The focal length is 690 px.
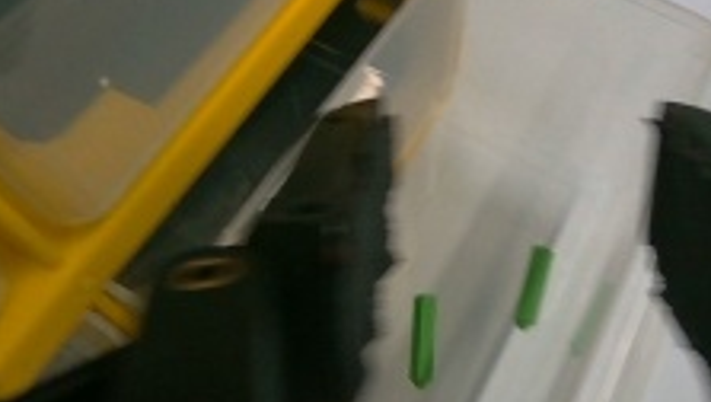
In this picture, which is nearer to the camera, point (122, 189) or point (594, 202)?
point (122, 189)

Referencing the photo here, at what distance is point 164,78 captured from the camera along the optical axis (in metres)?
0.120

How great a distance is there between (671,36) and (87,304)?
13.3 cm

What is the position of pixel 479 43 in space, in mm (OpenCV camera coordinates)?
(38, -48, 204)

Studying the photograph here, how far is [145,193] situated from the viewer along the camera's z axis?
0.390 feet

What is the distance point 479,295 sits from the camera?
231 mm

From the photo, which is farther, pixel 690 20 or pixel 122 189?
pixel 690 20

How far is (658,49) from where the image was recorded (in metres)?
0.161

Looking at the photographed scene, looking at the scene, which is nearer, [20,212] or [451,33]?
[20,212]

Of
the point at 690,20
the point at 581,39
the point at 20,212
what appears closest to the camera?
the point at 20,212

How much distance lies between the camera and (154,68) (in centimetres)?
11.9

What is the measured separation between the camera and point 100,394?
73 millimetres

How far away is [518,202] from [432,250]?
0.036 m

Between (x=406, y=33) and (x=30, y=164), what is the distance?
0.296 feet

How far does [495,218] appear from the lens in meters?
0.242

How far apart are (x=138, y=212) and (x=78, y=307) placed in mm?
17

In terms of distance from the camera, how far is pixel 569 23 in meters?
0.173

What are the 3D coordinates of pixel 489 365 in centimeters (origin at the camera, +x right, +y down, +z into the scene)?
(4.3, 5.2, 22.1)

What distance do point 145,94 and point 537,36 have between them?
0.111 m

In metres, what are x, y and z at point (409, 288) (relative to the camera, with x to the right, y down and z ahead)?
(0.019, 0.029, 0.233)

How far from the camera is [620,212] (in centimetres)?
24.1

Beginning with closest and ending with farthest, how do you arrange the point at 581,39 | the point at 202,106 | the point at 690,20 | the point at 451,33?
the point at 202,106 → the point at 690,20 → the point at 581,39 → the point at 451,33

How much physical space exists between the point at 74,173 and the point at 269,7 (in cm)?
4.6
